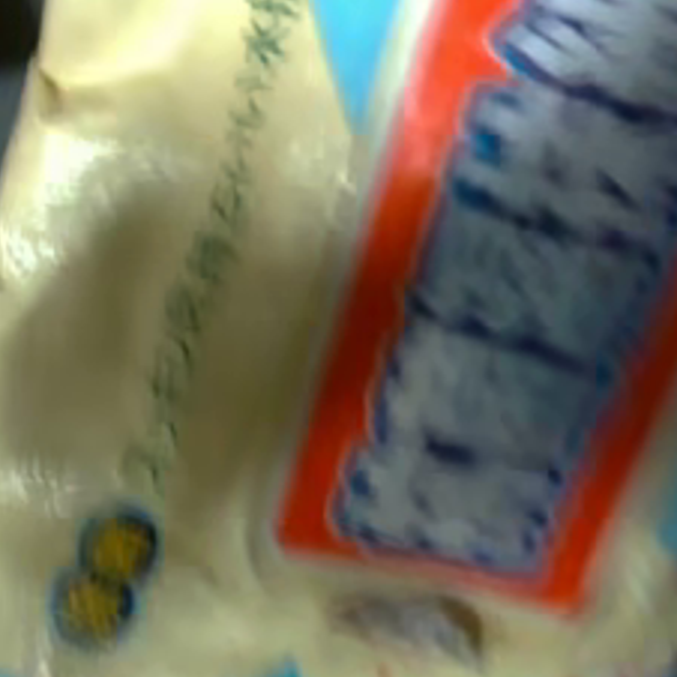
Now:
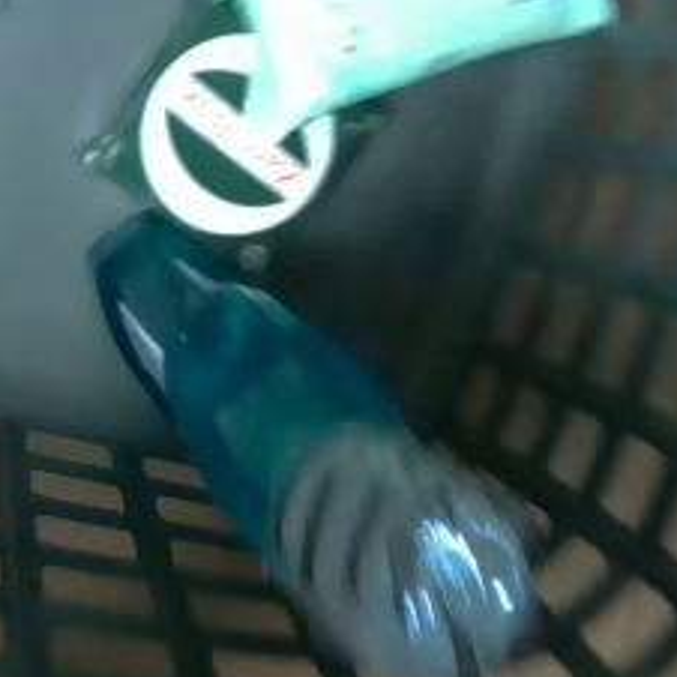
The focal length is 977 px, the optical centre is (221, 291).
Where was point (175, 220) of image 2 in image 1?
out of view
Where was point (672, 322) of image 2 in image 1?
out of view
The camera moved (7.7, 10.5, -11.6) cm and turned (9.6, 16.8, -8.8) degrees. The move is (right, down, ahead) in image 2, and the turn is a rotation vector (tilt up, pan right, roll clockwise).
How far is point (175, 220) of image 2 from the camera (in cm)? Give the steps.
Match in image 1: out of view, so can't triangulate
Depth by eye: about 28.8 cm
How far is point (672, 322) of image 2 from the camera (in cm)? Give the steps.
Match in image 1: out of view, so can't triangulate
Depth by eye: about 26.1 cm
